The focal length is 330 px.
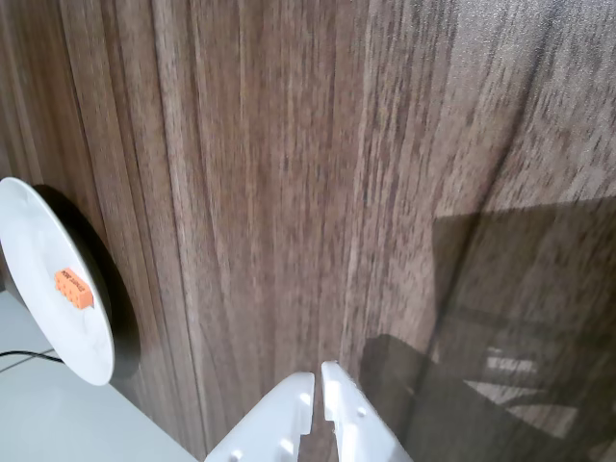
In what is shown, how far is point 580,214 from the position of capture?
0.279 ft

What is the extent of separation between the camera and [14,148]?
32.7 centimetres

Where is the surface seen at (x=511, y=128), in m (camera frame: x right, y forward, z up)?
(0.061, 0.088, 0.033)

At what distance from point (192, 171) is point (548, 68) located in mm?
146

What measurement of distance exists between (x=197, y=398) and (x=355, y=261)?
0.636 feet

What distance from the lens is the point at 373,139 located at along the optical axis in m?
0.11

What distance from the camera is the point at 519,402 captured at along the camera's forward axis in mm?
110

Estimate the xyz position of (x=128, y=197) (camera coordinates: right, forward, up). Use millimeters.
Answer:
(-102, 223, 37)

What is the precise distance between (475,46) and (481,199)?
0.04 metres

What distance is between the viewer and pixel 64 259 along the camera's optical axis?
0.32 meters

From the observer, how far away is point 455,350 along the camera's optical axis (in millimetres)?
118

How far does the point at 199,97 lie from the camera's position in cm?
15.4

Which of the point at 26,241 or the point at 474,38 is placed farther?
the point at 26,241

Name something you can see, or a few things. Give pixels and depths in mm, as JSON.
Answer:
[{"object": "white plate", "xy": [38, 242], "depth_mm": 335}, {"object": "orange lego block", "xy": [73, 289], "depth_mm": 299}]

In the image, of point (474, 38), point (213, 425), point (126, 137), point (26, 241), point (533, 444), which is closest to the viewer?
point (474, 38)

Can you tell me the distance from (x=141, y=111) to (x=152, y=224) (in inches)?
2.66

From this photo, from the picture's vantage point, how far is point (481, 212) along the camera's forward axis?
0.10 m

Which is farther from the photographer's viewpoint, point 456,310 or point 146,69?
point 146,69
